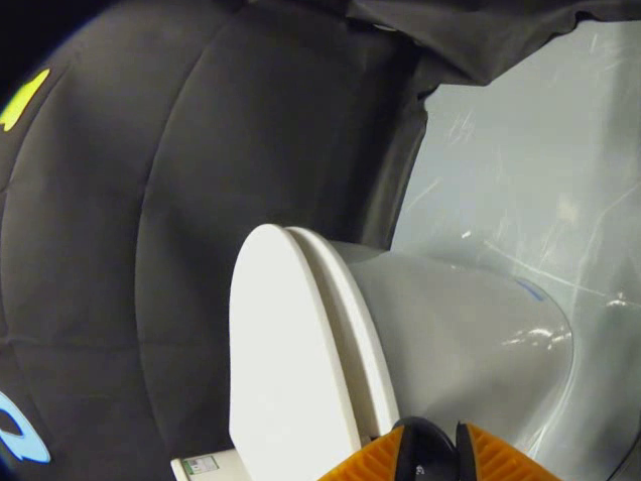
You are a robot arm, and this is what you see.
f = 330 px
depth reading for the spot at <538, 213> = 0.387 m
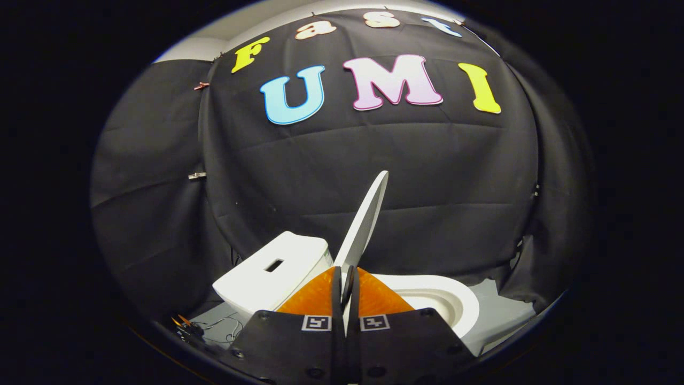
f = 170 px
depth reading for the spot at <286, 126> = 0.677 m
